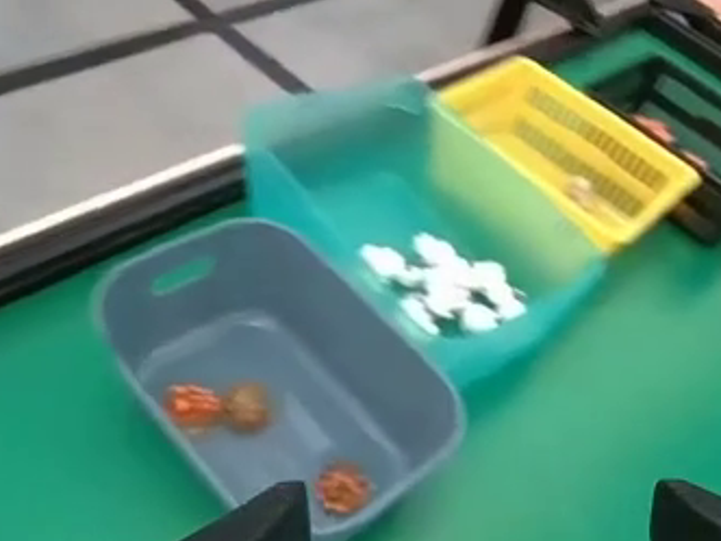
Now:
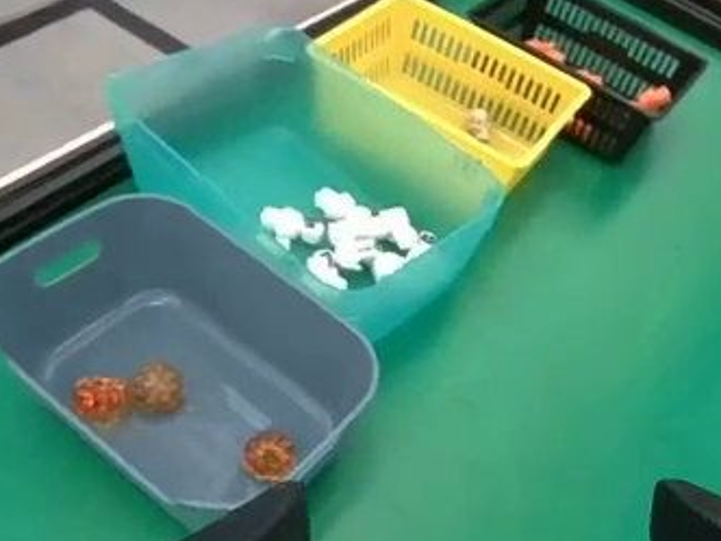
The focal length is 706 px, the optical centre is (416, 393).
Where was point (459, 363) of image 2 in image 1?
[535, 423]
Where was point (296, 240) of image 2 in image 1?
[393, 280]
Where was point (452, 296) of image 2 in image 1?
[538, 356]
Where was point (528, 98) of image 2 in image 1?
[632, 173]
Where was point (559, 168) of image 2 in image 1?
[654, 244]
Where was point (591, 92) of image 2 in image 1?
[696, 175]
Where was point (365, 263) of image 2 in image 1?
[456, 313]
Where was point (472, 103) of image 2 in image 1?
[578, 172]
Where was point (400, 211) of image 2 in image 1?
[496, 267]
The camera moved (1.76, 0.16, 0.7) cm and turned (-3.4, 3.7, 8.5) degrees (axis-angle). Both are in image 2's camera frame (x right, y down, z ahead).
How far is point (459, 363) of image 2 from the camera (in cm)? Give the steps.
Same point in image 1: (535, 423)
Lens distortion: small
With the camera's turn undone = (535, 423) rotated by (3.4, -3.7, -8.5) degrees = (489, 367)
Shift in x = 489 − 459 = 30 px
Pixels from centre = 489 − 416 = 73 px
Depth = (focal length × move right − pixels from centre × move ahead) ÷ shift = (706 × 1.76 − 73 × 0.7) ÷ 30 = (1242.56 − 51.1) ÷ 30 = 1191.46 ÷ 30 = 39.7 cm
